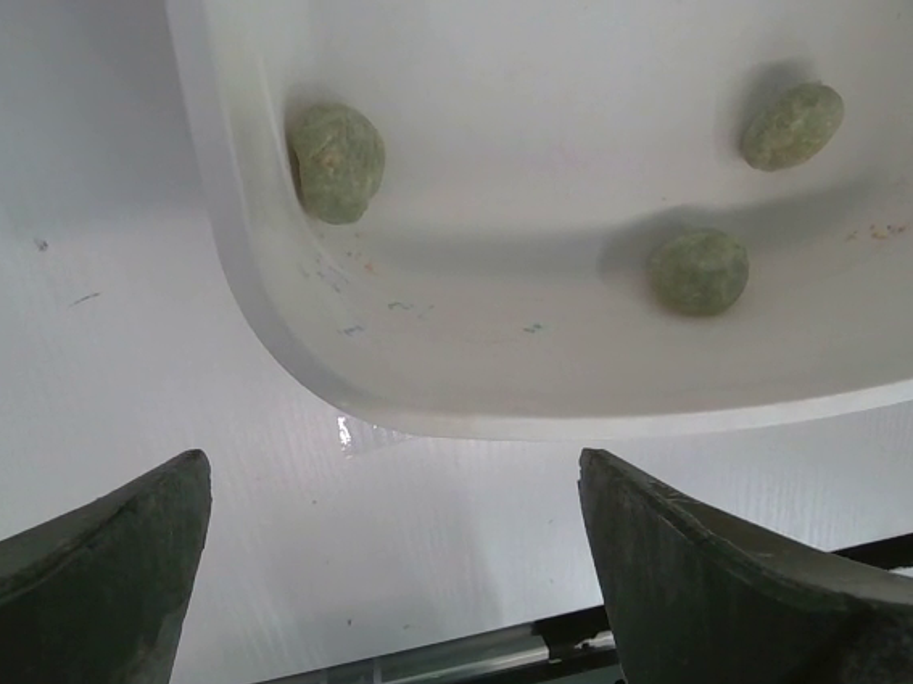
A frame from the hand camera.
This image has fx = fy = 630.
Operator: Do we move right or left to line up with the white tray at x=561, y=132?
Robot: From what I can see, right.
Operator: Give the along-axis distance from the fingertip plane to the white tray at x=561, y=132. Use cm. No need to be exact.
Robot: 13cm along the approach axis.
